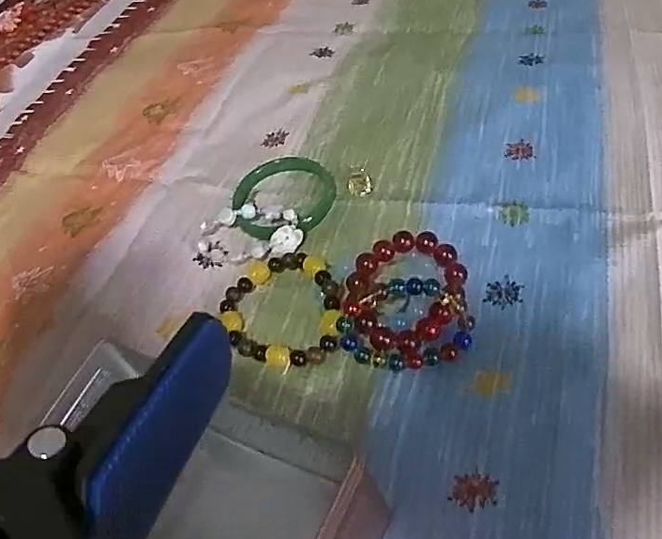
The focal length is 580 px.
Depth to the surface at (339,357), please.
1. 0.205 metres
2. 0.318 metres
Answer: 2
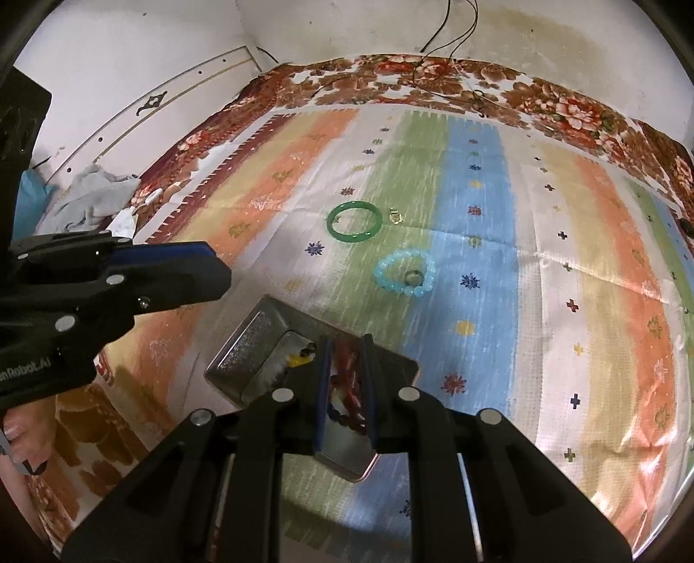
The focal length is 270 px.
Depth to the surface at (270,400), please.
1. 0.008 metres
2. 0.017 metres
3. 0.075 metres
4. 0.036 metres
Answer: 3
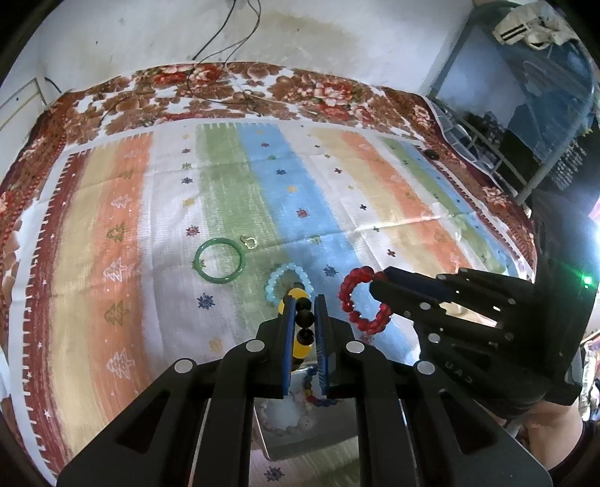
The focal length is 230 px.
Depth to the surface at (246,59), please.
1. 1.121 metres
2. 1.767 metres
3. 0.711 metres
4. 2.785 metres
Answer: 3
